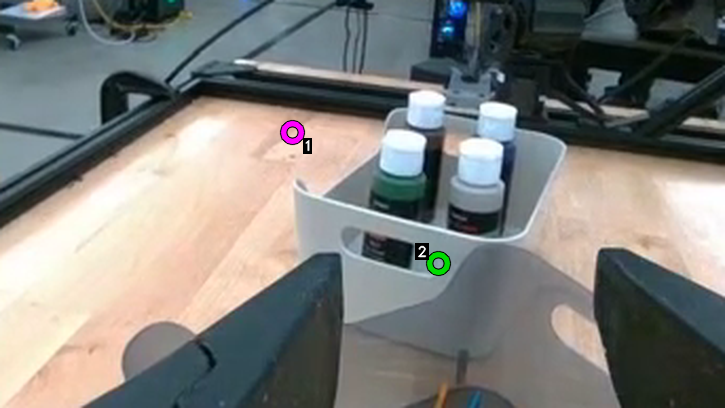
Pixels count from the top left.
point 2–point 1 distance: 38.2 centimeters.
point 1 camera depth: 70.9 centimeters.
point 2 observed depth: 35.9 centimeters.
